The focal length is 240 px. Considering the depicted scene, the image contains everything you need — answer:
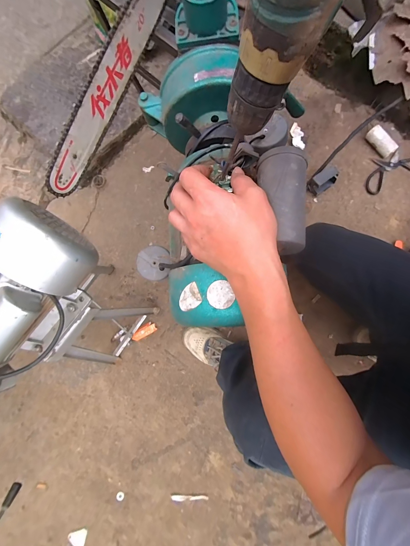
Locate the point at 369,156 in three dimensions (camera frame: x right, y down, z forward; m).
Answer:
(0.538, -0.382, 0.770)

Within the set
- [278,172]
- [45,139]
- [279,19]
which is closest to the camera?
[279,19]

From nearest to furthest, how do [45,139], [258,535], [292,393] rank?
[292,393]
[258,535]
[45,139]

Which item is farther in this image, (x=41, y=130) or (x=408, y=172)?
(x=41, y=130)

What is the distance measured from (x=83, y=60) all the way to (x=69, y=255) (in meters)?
1.021

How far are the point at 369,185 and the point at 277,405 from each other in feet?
2.676

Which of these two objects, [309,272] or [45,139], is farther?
[45,139]

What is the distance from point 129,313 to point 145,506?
57.8 centimetres

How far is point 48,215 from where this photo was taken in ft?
1.321

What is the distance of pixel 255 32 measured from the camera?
135 millimetres

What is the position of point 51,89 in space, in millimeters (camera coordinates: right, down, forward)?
(-587, -706, 899)

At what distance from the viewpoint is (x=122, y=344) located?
2.391 feet

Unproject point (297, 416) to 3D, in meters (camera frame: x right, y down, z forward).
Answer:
(0.083, 0.130, 0.213)

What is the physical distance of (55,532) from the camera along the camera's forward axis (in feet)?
2.221

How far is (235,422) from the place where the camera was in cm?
31.1

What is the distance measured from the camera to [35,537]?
0.672 m

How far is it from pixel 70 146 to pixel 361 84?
36.56 inches

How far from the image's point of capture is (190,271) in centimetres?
29.3

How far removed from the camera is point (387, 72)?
65.9cm

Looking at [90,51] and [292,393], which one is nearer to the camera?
[292,393]

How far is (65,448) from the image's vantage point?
72.9 centimetres

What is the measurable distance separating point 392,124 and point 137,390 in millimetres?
1210

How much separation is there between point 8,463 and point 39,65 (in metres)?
1.435
